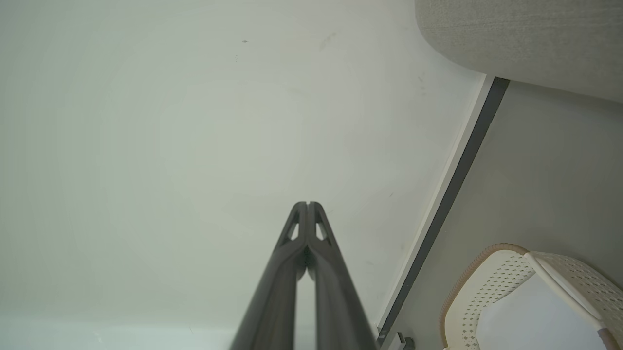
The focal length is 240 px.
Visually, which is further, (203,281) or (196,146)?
(203,281)

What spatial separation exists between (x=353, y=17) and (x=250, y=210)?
0.517 meters

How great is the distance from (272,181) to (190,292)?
55.4 cm

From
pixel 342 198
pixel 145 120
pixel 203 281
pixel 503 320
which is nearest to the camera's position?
pixel 503 320

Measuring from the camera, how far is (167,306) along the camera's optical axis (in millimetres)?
874

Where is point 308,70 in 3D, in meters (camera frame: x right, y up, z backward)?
(-0.002, 0.259, -0.496)

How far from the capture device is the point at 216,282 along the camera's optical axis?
2.690 feet

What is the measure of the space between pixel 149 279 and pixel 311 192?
0.645m

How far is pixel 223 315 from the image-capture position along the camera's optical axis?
0.923m

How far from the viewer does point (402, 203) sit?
0.694m

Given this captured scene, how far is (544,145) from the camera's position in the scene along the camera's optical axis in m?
0.445

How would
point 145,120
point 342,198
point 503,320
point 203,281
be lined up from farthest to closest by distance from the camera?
point 203,281 > point 342,198 > point 145,120 > point 503,320

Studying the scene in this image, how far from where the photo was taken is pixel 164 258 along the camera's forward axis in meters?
0.748

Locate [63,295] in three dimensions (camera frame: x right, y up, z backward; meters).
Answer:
(-0.901, -0.378, -0.809)

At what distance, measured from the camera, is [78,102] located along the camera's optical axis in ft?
1.620

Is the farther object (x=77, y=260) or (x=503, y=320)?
(x=77, y=260)

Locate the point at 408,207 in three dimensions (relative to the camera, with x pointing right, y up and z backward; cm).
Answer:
(29.5, -4.4, -70.1)

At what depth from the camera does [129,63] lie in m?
0.466

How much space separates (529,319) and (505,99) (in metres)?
0.475

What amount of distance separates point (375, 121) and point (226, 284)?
0.721 m

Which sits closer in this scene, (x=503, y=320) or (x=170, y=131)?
(x=503, y=320)

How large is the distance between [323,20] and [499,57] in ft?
1.105

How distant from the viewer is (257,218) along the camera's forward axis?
2.262ft
